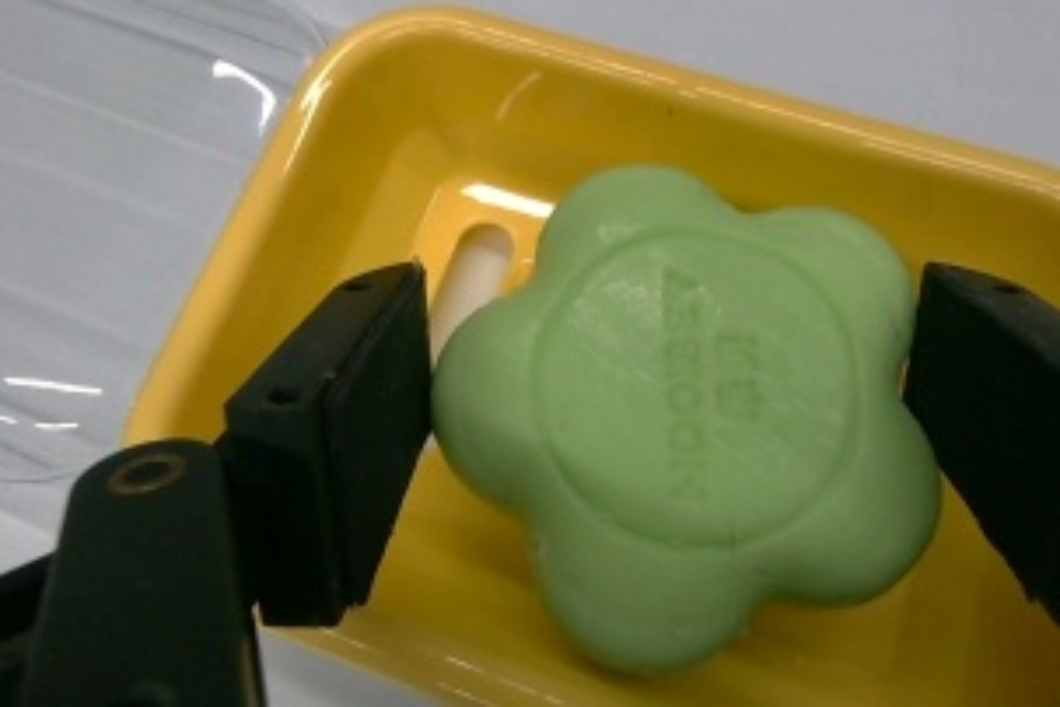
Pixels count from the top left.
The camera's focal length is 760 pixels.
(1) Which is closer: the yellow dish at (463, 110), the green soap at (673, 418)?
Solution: That would be the green soap.
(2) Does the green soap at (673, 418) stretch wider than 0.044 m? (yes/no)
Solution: yes
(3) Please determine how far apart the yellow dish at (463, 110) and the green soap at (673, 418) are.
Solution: My estimate is 7.0 cm.
